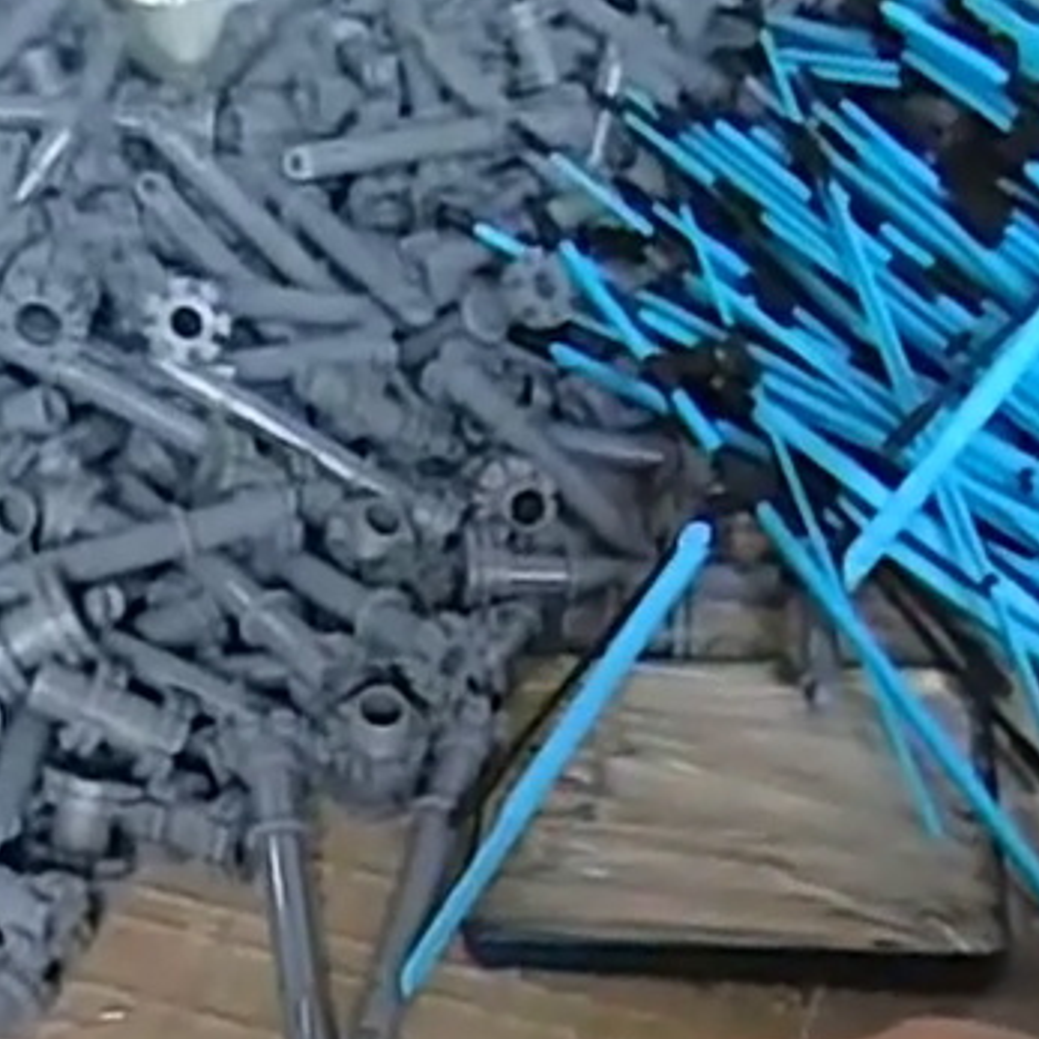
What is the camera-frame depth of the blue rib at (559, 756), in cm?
43.7
